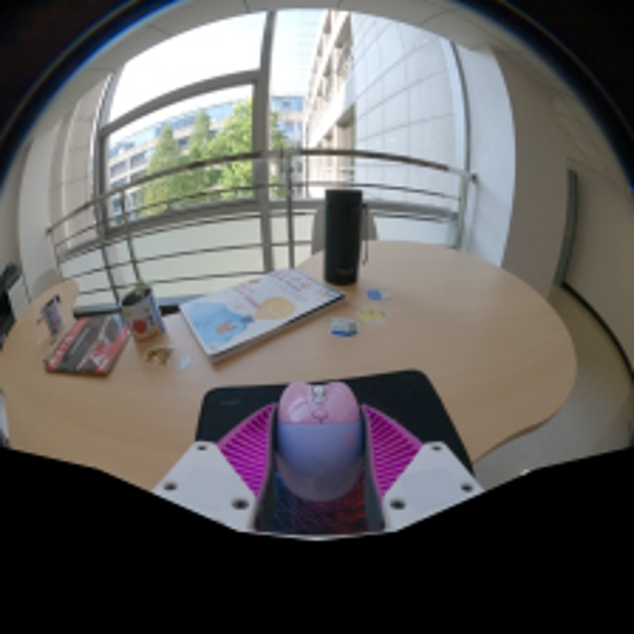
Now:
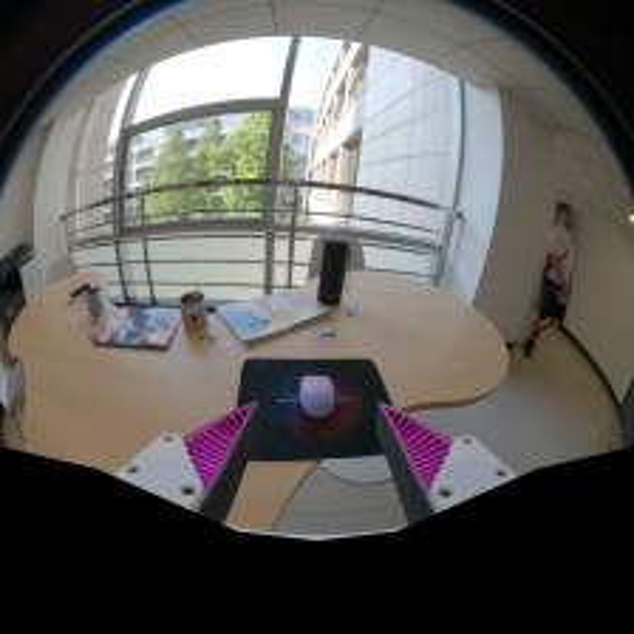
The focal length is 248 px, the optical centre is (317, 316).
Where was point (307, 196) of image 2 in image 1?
[302, 168]
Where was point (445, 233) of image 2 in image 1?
[461, 198]
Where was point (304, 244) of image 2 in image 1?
[304, 220]
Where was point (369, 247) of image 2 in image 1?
[379, 217]
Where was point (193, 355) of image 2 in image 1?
[140, 383]
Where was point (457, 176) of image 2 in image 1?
[465, 137]
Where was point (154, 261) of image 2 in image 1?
[141, 260]
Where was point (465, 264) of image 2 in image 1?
[487, 231]
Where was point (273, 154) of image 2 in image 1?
[259, 125]
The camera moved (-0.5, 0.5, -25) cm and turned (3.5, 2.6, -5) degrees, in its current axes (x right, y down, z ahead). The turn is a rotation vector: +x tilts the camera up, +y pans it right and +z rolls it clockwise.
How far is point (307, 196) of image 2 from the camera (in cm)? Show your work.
In image 1: (302, 168)
Lens distortion: too large to triangulate
Estimated depth ≈ 167.2 cm
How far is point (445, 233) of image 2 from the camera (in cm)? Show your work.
In image 1: (461, 198)
Lens distortion: too large to triangulate
Estimated depth ≈ 187.0 cm
